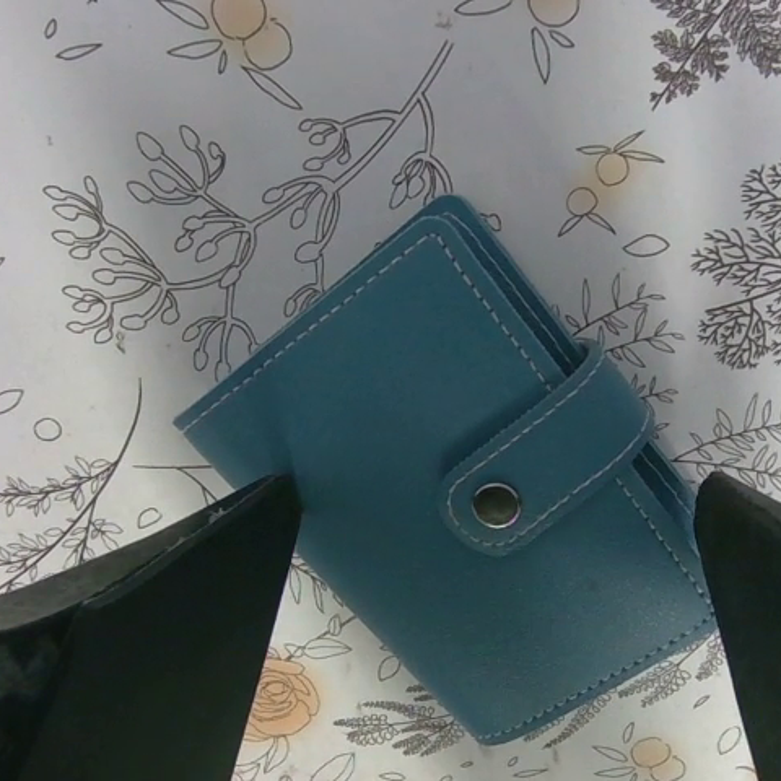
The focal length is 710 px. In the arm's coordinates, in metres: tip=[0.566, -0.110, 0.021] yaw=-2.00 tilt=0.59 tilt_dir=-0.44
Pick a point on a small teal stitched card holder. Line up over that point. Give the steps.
Small teal stitched card holder: pixel (418, 409)
Going straight down, the gripper lands at: (492, 485)
Gap right in the image ~ -0.013 m
Gap up in the image ~ 0.019 m
Image right, in the arm's axes = (cos(yaw), sin(yaw)) = (cos(-2.00), sin(-2.00)) = (-0.416, -0.909)
Image up, in the arm's axes = (-sin(yaw), cos(yaw)) = (0.909, -0.416)
Move = gap right * image right + gap up * image up = -0.013 * (-0.416, -0.909) + 0.019 * (0.909, -0.416) = (0.023, 0.004) m
New position = tip + move = (0.566, -0.110) + (0.023, 0.004) = (0.589, -0.106) m
Length of the move = sqrt(0.023**2 + 0.004**2) = 0.023 m
Already lined up (within 0.02 m)? 0.023 >= 0.02, so no
